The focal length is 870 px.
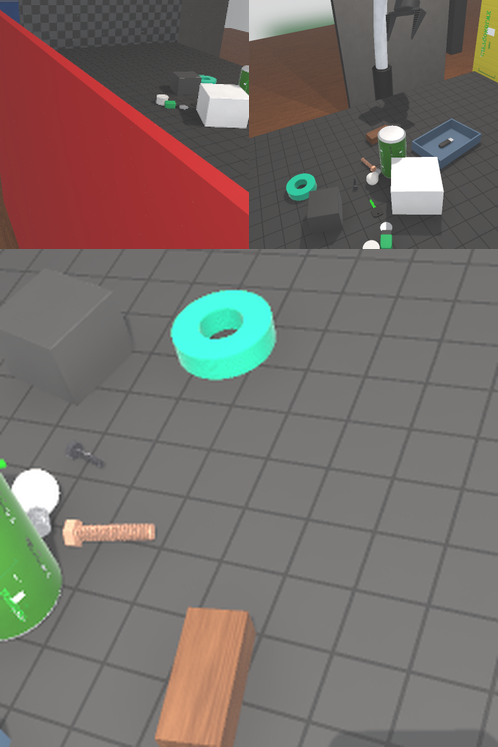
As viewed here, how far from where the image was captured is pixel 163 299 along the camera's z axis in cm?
66.9

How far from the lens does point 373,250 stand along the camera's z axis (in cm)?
65.5

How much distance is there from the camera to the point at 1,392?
63.7 cm

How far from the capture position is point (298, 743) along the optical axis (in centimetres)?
42.6

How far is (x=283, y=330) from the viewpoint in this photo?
0.619 meters

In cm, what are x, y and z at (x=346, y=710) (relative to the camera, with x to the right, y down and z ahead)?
(4.8, 10.5, 43.3)

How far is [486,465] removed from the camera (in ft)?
1.677

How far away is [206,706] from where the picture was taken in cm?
42.1

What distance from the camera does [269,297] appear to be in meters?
0.645

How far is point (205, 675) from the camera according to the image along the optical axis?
43.2 cm
